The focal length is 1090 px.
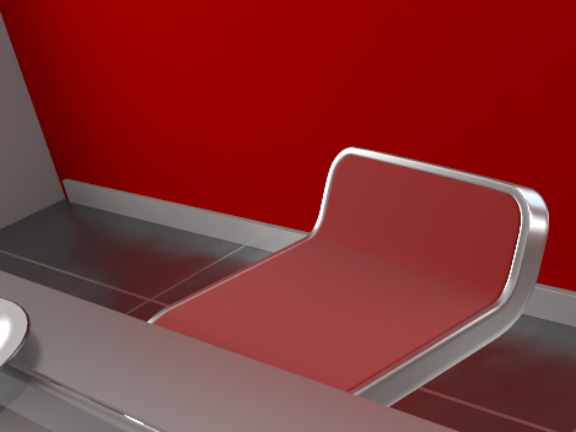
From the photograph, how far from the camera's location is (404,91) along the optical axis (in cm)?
274

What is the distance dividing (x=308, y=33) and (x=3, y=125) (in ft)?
5.42

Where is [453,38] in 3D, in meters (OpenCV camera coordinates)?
(0.39, -0.41, 2.55)

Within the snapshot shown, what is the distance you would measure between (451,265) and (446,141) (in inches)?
53.7

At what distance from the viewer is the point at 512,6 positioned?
2388 millimetres

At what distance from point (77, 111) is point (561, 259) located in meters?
2.03

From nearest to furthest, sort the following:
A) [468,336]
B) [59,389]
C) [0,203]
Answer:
[59,389] → [468,336] → [0,203]

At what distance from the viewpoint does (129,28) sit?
3521 mm

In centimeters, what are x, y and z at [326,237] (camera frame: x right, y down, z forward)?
(6, 3, 157)

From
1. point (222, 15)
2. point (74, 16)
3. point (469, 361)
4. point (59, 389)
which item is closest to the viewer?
point (59, 389)

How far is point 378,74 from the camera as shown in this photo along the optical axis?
2782mm

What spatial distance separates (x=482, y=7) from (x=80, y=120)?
1.94m

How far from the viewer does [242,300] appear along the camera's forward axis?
1.45 m

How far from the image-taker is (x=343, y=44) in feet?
9.30

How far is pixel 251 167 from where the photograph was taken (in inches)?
132

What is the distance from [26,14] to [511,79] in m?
2.08

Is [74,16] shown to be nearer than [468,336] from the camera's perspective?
No

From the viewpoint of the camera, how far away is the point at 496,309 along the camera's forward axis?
4.20 feet

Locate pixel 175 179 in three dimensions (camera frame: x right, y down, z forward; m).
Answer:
(-0.37, -0.12, 3.71)

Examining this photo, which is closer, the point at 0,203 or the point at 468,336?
the point at 468,336

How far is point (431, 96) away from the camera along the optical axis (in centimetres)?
268

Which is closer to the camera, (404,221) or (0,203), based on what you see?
(404,221)

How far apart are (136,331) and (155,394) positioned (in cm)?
10
